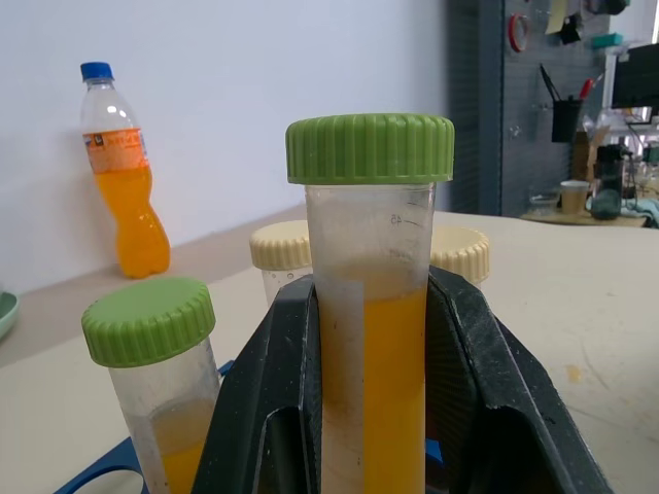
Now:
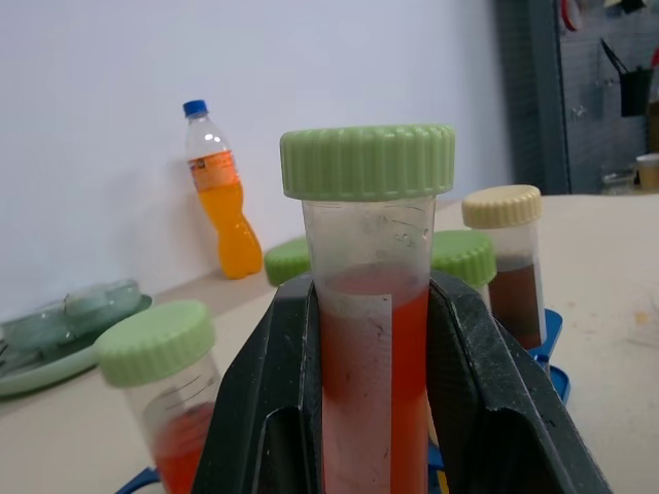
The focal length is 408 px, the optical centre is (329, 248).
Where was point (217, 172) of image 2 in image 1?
[119, 152]
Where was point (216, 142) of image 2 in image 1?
[121, 117]
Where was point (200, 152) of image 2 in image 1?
[100, 126]
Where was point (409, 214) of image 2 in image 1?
moved
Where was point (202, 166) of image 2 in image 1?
[100, 143]
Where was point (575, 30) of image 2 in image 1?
[518, 51]
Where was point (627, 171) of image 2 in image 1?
[552, 194]
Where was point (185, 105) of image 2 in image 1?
[84, 66]
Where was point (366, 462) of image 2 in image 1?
moved
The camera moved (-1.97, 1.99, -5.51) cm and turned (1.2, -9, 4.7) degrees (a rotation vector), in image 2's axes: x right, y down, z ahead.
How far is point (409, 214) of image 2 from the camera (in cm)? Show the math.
In image 1: it moved, so can't triangulate
Depth: about 7.2 cm
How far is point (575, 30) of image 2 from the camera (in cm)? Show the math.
In image 1: (518, 51)
Lens distortion: small
With the camera's turn undone = (518, 51) rotated by (-1.2, 9, -4.7) degrees = (581, 26)
Shift in x = 581 - 575 = 6 px, too small to triangulate
Depth: about 102.0 cm
